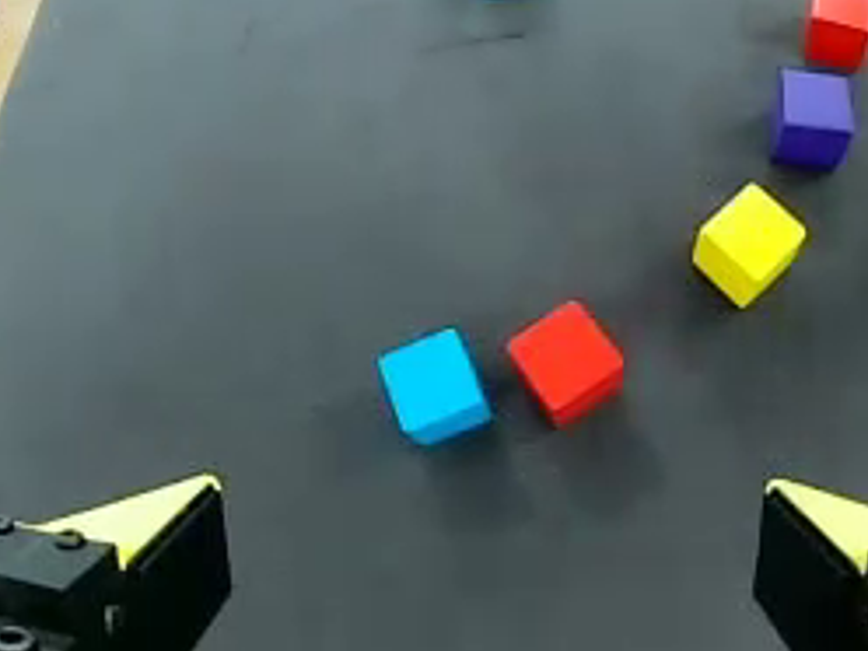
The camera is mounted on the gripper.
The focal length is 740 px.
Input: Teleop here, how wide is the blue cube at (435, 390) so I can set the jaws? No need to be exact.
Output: 3 centimeters
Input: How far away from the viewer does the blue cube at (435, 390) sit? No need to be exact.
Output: 25 centimeters
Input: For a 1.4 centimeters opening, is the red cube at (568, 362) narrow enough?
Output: no
